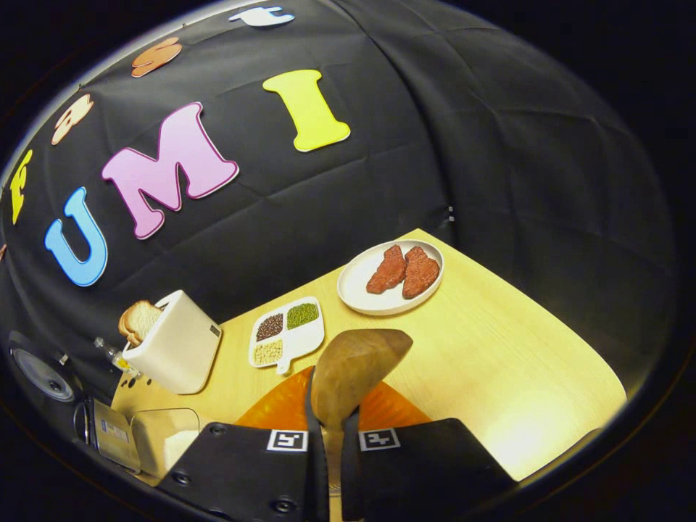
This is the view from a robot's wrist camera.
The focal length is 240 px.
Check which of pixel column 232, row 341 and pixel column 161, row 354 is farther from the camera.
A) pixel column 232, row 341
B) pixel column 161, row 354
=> A) pixel column 232, row 341
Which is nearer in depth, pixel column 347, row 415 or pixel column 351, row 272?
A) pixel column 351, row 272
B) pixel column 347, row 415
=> B) pixel column 347, row 415
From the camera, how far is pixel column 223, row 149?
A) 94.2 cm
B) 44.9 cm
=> B) 44.9 cm
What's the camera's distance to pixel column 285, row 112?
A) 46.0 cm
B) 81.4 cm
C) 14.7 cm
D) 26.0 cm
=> A) 46.0 cm
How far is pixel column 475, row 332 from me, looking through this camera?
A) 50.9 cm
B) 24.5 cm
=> B) 24.5 cm
